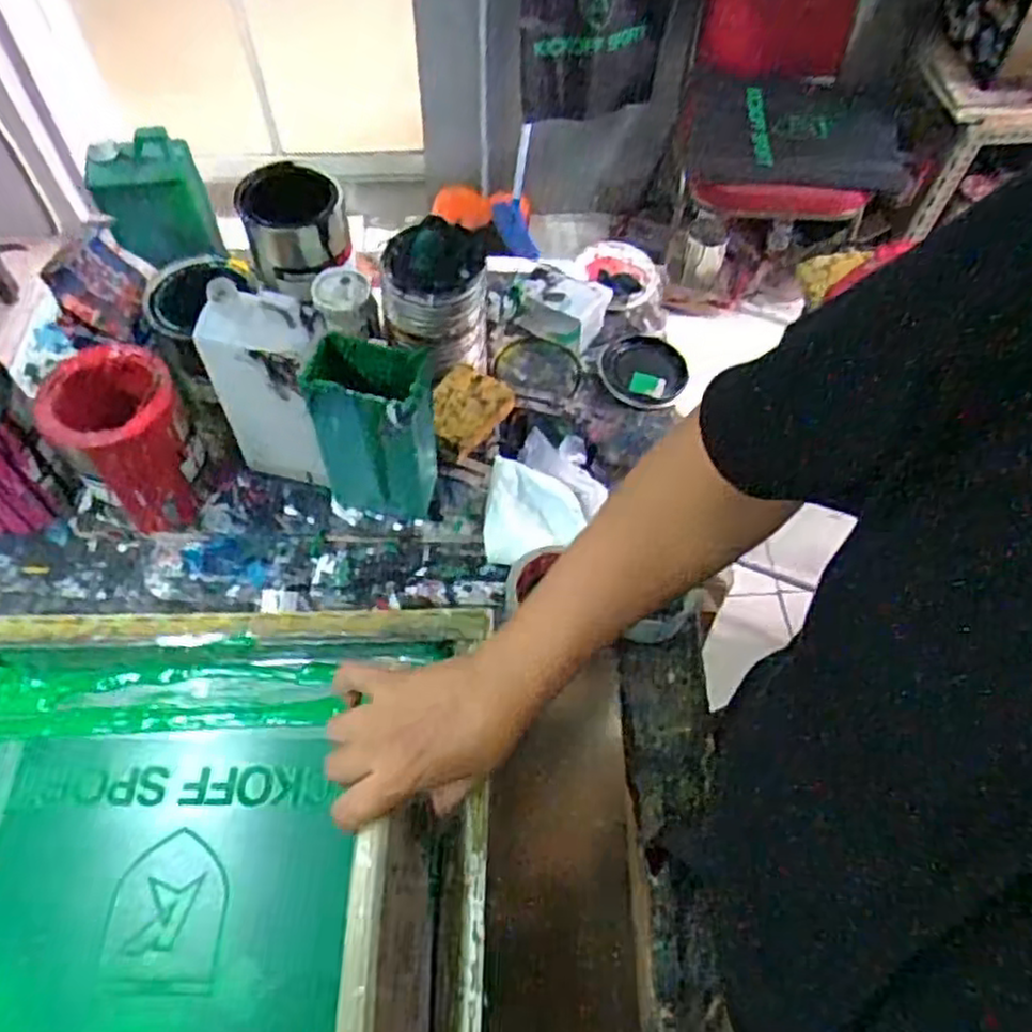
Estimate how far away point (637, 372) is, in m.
0.909
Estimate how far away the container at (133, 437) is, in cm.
73.2
